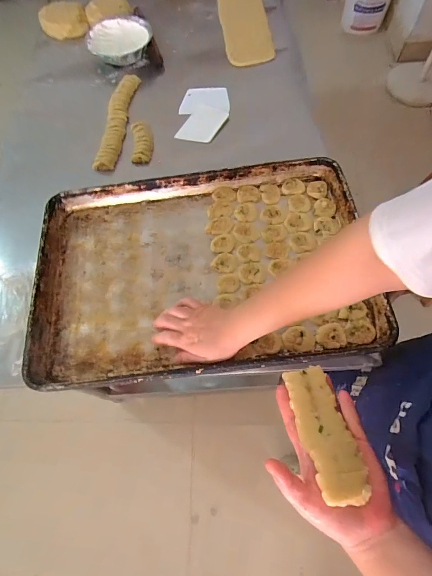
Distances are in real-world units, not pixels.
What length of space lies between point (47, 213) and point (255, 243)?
1.332 feet

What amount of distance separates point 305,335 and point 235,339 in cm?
14.0

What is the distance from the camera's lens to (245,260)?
1.993ft

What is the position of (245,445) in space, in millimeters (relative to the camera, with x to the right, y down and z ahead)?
(103, 554, 1127)

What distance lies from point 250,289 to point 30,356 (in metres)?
0.38

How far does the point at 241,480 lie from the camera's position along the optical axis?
1063 mm

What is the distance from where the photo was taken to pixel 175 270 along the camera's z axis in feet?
1.98

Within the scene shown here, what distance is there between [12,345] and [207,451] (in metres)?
0.83

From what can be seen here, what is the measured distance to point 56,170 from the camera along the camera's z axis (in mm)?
805

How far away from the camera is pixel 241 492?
3.423ft

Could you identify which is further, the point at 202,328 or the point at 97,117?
the point at 97,117

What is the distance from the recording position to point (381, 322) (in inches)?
20.47

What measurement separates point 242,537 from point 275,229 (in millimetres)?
948

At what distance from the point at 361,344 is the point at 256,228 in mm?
282

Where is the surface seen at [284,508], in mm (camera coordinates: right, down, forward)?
(216, 690, 1002)

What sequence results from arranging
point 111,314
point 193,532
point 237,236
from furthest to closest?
point 193,532 > point 237,236 > point 111,314

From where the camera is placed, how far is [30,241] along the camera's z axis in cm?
77.8

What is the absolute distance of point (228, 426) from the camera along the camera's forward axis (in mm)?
1174

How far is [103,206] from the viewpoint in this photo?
663 mm

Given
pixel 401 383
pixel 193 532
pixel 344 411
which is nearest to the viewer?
pixel 344 411

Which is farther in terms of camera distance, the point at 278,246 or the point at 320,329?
the point at 278,246

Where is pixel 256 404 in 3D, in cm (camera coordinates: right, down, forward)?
(15.0, 43.5, 119.2)

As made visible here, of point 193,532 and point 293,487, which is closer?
point 293,487
